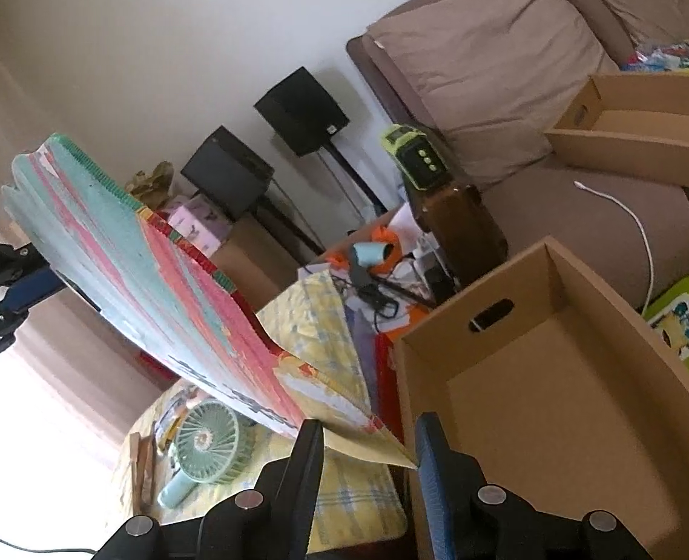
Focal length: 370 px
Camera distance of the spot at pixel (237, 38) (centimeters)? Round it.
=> 99
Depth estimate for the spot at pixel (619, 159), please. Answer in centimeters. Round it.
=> 48
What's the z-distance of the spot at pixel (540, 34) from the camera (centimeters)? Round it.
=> 66
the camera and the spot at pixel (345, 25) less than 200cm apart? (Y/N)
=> Y
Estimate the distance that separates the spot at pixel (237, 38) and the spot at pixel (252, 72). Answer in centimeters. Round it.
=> 14
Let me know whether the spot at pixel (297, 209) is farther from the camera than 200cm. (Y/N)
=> N
